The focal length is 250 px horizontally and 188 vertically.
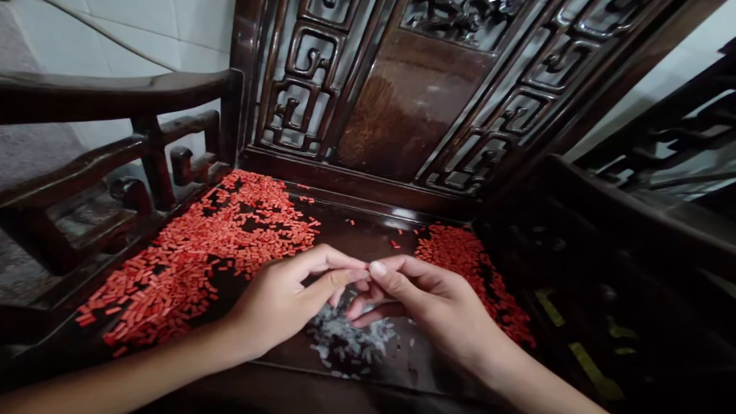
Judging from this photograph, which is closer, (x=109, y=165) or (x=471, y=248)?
(x=109, y=165)

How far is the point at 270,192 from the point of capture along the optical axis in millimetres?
468

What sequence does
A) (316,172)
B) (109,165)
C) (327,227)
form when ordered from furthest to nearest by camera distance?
(316,172), (327,227), (109,165)

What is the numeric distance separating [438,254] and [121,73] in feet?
2.502

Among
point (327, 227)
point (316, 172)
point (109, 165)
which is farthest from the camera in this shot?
point (316, 172)

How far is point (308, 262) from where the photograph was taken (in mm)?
196

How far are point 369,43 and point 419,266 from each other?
1.384ft

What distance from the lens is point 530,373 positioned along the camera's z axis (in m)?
0.181

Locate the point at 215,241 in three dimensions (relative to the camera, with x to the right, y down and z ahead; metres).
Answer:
(-0.217, 0.065, 0.323)

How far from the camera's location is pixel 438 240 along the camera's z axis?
52.7cm

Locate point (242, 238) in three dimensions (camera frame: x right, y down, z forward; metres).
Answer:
(-0.189, 0.063, 0.349)

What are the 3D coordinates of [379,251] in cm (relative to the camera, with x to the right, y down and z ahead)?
(1.7, 10.2, 43.8)

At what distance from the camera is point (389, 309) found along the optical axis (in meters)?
0.248

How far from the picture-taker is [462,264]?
1.588 ft

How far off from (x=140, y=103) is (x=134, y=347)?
0.996 ft

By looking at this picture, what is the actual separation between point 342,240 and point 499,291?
279mm

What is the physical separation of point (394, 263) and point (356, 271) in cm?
3.8

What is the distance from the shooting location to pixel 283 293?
0.600ft

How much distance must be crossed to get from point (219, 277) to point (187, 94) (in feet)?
0.919

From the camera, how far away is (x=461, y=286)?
8.65 inches

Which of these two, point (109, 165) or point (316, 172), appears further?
point (316, 172)

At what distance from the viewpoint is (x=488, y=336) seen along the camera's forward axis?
0.192 m
